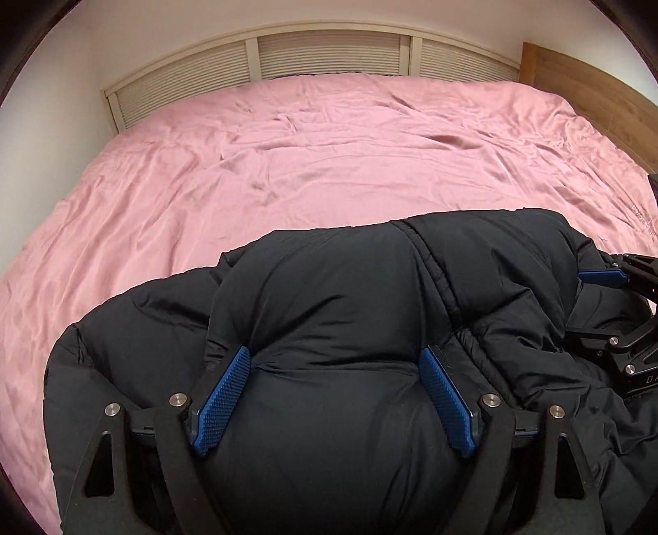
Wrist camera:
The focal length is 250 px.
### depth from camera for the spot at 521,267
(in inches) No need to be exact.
The depth at the spot at 521,267 is 4 inches.

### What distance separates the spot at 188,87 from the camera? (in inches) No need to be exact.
Looking through the camera, the spot at 188,87 is about 27 inches away.

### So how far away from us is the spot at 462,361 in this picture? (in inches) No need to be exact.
The depth at the spot at 462,361 is 4 inches.

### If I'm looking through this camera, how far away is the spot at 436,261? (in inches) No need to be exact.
The spot at 436,261 sits 4 inches from the camera.

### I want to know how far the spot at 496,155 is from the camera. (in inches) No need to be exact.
The spot at 496,155 appears at a camera distance of 11 inches.

